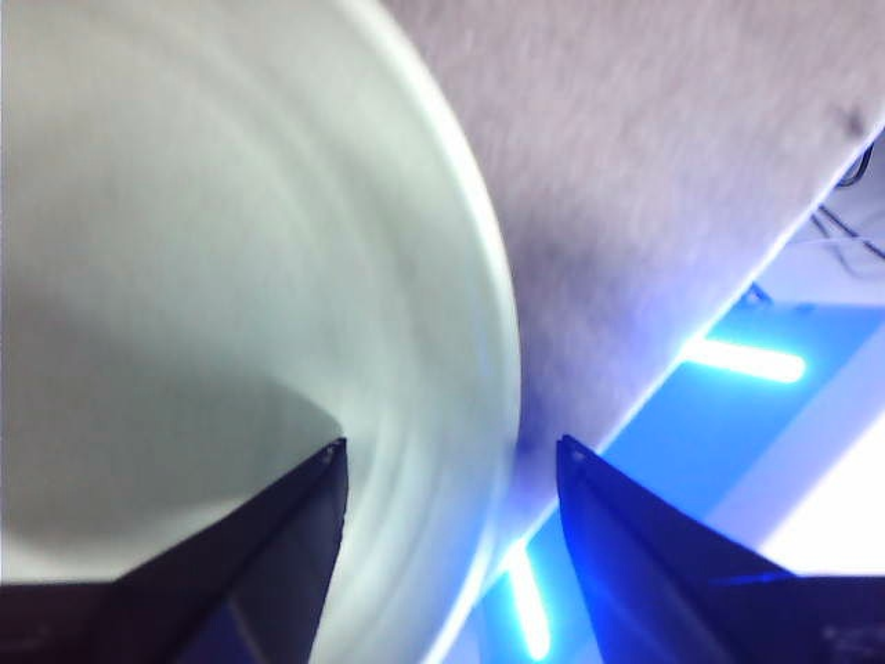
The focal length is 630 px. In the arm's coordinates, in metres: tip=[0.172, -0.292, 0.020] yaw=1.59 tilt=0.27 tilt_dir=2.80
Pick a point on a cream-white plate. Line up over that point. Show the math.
Cream-white plate: pixel (256, 270)
Going straight down, the gripper lands at: (458, 483)
Error right in the picture ≈ -0.037 m
Error up in the picture ≈ 0.043 m
Picture right, in the arm's axes = (cos(yaw), sin(yaw)) = (cos(1.59), sin(1.59)) = (-0.019, 1.000)
Picture up, in the arm's axes = (-sin(yaw), cos(yaw)) = (-1.000, -0.019)
Move = error right × picture right + error up × picture up = -0.037 × (-0.019, 1.000) + 0.043 × (-1.000, -0.019) = (-0.042, -0.038) m
Target = tip + move = (0.172, -0.292) + (-0.042, -0.038) = (0.130, -0.330) m
Length of the move = √((-0.042)² + (-0.038)²) = 0.057 m
Lined up already (within 0.02 m)? 0.057 ≥ 0.02, so no
